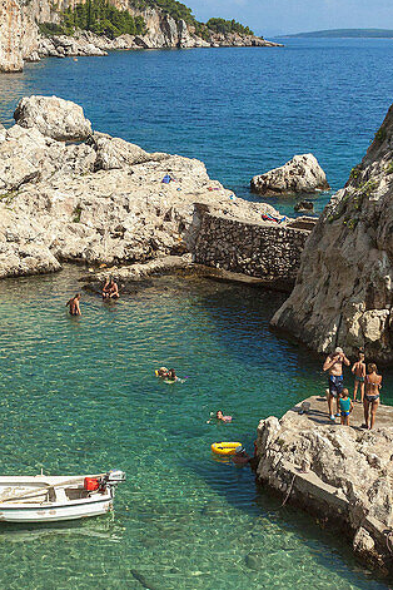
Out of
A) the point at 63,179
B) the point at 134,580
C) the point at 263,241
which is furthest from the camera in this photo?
the point at 63,179

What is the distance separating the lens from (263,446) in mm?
21466

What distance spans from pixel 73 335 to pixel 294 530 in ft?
45.0

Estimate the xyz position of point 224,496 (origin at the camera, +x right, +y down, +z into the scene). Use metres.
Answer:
(0.68, 4.98, 20.46)

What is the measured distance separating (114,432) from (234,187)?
35060 millimetres

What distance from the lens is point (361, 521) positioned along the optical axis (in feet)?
61.3

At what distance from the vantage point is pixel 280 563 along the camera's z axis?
1792 cm

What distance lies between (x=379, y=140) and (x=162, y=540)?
20243mm

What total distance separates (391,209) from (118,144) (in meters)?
26.7

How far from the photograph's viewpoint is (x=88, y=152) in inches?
1994

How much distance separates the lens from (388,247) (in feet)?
93.3

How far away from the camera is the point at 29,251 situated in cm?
3750

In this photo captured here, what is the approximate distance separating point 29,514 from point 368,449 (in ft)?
26.9

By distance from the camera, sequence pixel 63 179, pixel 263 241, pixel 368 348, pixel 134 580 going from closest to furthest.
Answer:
1. pixel 134 580
2. pixel 368 348
3. pixel 263 241
4. pixel 63 179

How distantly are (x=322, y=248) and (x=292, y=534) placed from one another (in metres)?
14.2

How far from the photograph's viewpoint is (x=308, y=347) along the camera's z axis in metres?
30.0

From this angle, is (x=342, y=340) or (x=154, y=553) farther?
(x=342, y=340)

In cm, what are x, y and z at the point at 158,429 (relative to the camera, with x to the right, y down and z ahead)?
(-111, 386, 2380)

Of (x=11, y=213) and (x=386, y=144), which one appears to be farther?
(x=11, y=213)

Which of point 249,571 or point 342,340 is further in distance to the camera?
point 342,340

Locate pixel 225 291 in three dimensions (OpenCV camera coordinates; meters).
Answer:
(1.25, -0.14, 36.88)

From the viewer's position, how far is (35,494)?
19171 millimetres

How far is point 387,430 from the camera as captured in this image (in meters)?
21.0
